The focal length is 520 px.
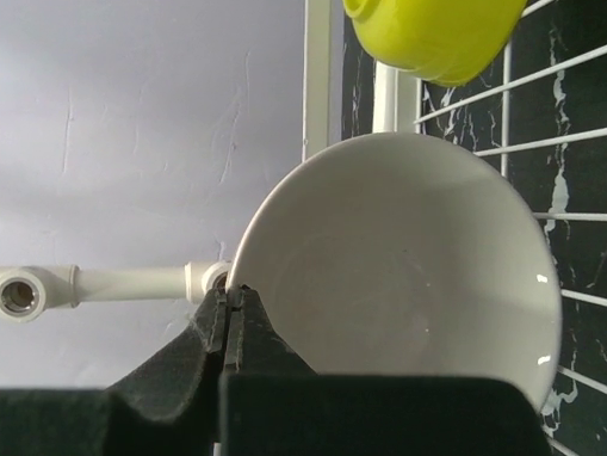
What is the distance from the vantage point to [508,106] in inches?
11.59

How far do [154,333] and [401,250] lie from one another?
1.684 ft

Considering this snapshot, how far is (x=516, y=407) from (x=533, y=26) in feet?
0.934

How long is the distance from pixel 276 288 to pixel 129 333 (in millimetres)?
511

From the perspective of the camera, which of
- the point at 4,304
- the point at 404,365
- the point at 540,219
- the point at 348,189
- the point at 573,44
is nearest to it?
the point at 348,189

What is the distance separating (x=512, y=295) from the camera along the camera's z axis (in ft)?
0.576

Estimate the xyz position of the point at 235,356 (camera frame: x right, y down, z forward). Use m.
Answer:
(-0.012, 0.023, 0.091)

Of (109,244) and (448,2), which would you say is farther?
(109,244)

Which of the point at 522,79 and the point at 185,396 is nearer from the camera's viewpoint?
the point at 185,396

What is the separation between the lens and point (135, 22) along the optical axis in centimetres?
59.2

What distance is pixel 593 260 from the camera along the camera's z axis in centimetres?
23.2

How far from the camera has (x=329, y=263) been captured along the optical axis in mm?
181

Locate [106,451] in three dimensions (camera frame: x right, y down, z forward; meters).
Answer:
(-0.013, 0.015, 0.033)

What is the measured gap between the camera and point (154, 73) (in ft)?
1.979

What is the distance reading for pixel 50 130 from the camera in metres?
0.586

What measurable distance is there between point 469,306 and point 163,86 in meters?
0.516

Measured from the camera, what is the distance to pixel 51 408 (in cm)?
3.1

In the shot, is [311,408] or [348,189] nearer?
[311,408]

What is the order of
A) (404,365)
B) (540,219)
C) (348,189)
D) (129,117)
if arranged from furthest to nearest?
1. (129,117)
2. (540,219)
3. (404,365)
4. (348,189)

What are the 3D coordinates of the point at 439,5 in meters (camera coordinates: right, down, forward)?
(0.053, -0.087, 0.209)

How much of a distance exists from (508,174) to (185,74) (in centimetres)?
43.3

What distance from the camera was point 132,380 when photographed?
0.080 m

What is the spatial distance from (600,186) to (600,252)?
28mm
